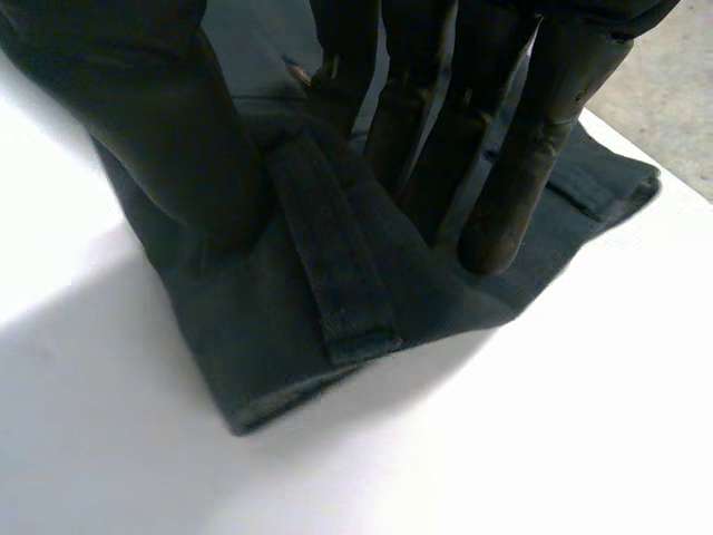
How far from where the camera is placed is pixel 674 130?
1.780ft

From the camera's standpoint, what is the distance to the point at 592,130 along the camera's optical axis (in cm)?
54.3

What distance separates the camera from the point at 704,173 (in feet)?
1.796

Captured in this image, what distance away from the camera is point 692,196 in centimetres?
51.0

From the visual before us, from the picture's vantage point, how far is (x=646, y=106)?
0.545 metres

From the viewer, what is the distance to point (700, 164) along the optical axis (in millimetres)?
545

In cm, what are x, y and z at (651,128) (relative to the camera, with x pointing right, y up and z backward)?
(38.0, 17.2, -55.3)

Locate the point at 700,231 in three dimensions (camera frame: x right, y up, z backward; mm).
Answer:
(365, 34, -456)

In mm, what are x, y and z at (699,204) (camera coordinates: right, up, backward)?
(402, 69, -505)

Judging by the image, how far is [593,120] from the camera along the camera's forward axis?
1.832 ft

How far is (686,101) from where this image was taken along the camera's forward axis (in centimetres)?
52.5

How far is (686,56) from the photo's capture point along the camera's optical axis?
0.506m
